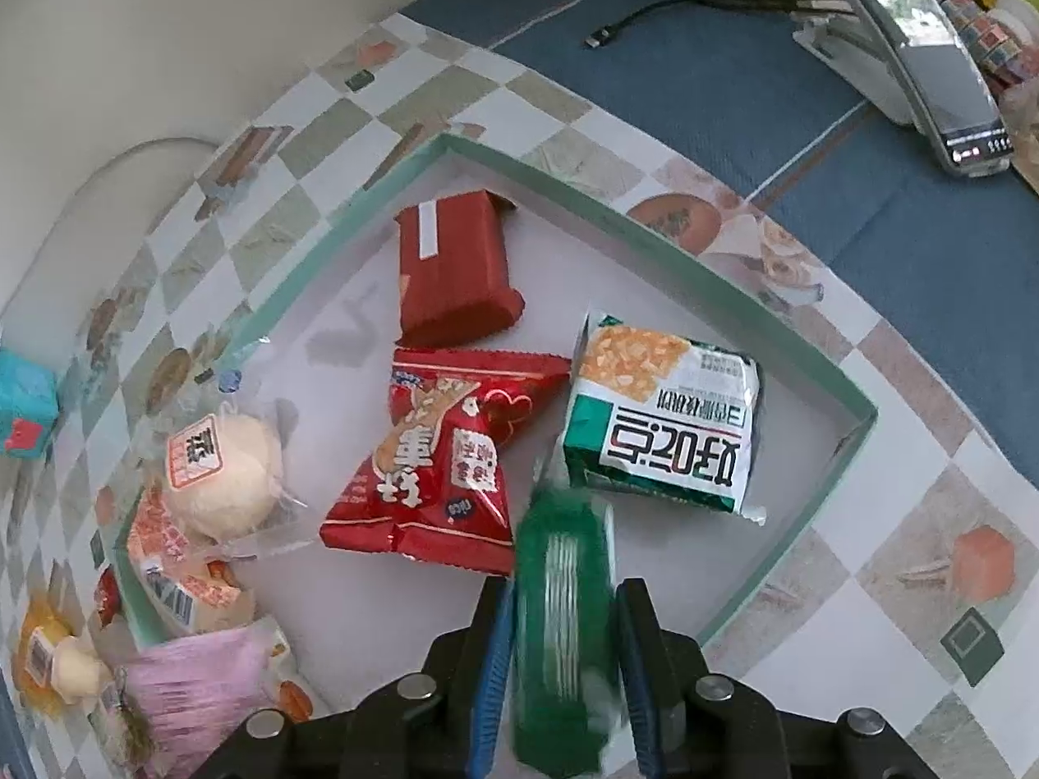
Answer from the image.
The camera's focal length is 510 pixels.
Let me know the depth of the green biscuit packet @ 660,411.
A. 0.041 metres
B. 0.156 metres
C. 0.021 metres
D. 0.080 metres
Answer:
B
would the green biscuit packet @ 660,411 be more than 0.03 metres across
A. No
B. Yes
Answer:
B
